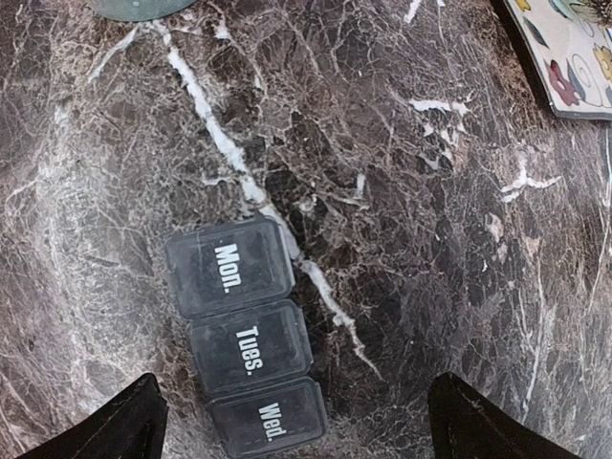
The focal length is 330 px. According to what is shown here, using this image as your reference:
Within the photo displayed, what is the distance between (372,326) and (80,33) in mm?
194

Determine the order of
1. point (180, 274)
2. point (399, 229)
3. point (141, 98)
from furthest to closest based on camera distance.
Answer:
point (399, 229) > point (141, 98) > point (180, 274)

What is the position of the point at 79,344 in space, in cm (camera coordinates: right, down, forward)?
(-8.9, 4.7, 10.9)

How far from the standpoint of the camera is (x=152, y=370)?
0.12m

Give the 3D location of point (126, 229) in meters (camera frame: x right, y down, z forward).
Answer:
(-0.067, 0.000, 0.117)

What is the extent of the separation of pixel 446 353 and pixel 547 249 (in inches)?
3.89

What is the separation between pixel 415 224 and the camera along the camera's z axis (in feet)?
0.47

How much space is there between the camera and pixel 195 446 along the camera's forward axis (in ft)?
0.38

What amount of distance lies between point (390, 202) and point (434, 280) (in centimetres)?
4.3

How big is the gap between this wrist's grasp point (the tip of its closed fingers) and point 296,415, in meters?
0.02

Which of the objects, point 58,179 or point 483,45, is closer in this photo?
point 58,179

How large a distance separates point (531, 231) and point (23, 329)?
0.27m

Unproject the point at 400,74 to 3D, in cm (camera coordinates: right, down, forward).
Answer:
(5.2, -7.9, 14.7)

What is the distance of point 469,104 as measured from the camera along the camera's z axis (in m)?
0.16

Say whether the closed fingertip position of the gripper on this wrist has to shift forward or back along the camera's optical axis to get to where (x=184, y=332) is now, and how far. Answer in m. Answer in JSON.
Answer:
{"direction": "forward", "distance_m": 0.026}

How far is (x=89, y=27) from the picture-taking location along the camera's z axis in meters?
0.12

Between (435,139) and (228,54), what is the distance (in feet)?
0.35

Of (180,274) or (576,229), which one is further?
(576,229)

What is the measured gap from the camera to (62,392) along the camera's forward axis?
0.10 meters

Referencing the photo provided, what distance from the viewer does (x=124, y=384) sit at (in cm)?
11.2

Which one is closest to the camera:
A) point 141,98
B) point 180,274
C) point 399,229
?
point 180,274

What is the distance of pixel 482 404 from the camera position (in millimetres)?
69

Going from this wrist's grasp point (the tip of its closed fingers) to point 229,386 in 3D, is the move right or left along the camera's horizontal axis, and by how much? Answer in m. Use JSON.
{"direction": "left", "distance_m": 0.023}

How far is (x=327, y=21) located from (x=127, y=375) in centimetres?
18.6

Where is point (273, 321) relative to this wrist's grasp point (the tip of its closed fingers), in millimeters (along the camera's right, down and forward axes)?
(-8, -22, 11)

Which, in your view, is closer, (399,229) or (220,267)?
(220,267)

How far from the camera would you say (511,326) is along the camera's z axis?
0.15 meters
